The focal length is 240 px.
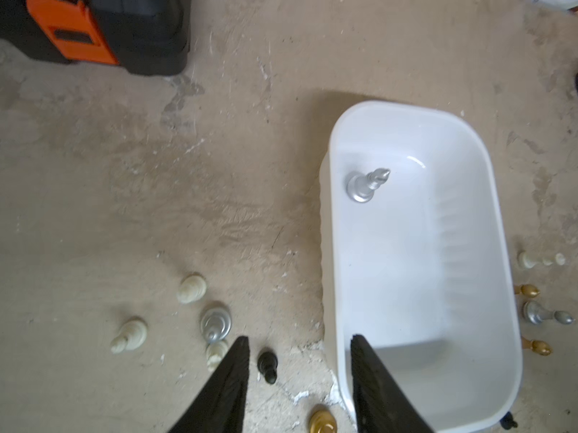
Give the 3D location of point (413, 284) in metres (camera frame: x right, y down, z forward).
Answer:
(0.133, 0.068, 0.252)

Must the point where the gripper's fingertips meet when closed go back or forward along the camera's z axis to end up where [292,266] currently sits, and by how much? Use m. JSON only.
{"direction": "forward", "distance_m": 0.139}

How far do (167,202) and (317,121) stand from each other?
17.0 centimetres

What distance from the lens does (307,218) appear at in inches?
9.66

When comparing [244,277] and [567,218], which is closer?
[244,277]

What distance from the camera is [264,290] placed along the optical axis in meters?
0.23

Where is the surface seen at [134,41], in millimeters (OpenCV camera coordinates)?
(-119, -127, 193)

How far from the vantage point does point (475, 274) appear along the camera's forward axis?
226 mm

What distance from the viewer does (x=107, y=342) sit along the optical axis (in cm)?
19.9

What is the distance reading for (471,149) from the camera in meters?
0.23

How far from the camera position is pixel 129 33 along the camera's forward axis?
0.614 ft

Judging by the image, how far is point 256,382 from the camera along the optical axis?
21.2cm

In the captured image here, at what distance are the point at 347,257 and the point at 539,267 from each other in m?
0.27

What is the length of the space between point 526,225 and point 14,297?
20.75 inches

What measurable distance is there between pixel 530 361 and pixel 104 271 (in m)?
0.45

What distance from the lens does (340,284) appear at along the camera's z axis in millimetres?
172

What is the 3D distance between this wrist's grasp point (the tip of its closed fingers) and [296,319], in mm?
137

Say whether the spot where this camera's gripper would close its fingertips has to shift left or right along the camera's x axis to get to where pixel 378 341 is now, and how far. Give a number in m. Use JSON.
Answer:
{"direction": "right", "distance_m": 0.083}

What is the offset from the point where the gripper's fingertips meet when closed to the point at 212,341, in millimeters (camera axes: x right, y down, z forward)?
(-68, 48, 110)

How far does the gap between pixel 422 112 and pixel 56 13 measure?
28.8cm

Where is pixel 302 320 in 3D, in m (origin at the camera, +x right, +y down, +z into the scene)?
(0.013, 0.091, 0.227)

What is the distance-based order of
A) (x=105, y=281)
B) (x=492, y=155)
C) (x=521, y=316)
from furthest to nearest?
(x=492, y=155), (x=521, y=316), (x=105, y=281)

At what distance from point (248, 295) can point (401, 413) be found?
0.580 ft

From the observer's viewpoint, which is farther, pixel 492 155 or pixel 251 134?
pixel 492 155

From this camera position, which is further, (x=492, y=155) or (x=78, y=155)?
(x=492, y=155)

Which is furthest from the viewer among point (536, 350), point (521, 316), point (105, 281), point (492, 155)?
point (492, 155)

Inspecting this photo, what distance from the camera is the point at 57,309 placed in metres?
0.20
